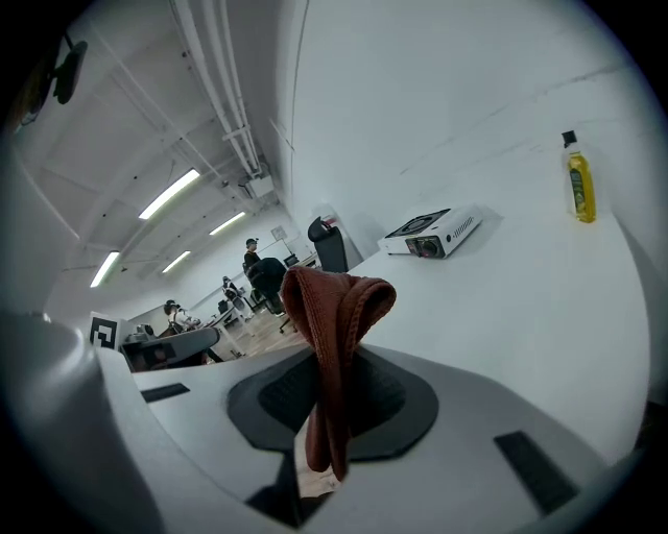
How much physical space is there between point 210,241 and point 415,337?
5.41 m

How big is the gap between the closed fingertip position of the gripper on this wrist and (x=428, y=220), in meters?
0.61

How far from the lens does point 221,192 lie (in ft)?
10.74

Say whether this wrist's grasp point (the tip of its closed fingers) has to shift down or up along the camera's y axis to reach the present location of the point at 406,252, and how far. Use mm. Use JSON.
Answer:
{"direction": "up", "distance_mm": 107}

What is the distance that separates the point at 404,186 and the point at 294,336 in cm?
242.0

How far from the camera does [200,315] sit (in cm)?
376.5

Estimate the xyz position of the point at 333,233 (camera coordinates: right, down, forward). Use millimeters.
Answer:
(-20, -258, 1162)

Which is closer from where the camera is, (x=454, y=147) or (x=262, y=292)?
(x=454, y=147)

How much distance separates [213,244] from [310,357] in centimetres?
533.7

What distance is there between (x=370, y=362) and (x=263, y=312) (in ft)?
14.86

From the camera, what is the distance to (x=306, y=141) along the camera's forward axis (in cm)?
124.6

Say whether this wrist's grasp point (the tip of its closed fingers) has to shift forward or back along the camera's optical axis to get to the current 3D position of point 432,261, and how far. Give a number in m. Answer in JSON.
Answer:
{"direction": "forward", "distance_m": 0.332}

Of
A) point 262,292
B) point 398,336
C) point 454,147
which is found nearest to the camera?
point 398,336

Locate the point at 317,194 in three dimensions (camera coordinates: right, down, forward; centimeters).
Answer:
(-22.7, -90.4, 183.8)

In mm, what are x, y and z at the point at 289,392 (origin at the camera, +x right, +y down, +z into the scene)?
(-24, 66, 68)

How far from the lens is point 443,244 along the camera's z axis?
381mm

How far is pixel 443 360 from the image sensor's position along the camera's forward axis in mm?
188

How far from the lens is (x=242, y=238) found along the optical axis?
4.16m

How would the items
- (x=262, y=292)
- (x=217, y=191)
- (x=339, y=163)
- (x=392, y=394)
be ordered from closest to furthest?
(x=392, y=394) → (x=339, y=163) → (x=262, y=292) → (x=217, y=191)

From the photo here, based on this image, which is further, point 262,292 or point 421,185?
point 262,292

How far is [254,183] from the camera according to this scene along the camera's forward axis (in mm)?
3003

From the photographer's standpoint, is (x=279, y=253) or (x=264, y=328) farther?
(x=279, y=253)

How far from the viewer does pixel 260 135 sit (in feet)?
7.54

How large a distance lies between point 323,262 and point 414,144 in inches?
45.69

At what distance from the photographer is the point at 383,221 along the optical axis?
104.7 centimetres

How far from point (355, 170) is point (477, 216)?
80.5cm

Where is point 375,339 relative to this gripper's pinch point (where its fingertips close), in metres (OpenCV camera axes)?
(0.091, 0.101, 0.208)
